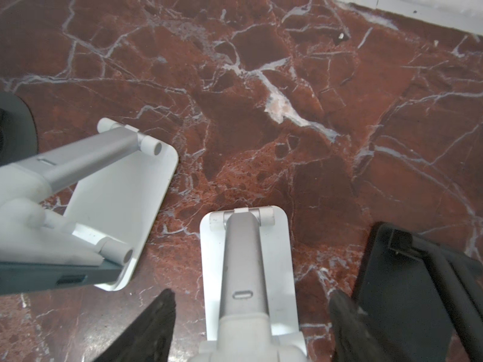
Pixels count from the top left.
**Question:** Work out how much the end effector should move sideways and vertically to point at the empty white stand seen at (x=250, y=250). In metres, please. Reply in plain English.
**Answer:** Lining up the fingers on the empty white stand seen at (x=250, y=250) means moving them 0.001 m left and 0.006 m up.

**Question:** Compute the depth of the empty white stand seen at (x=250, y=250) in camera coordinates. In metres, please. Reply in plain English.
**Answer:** From the lens, the empty white stand seen at (x=250, y=250) is about 0.113 m away.

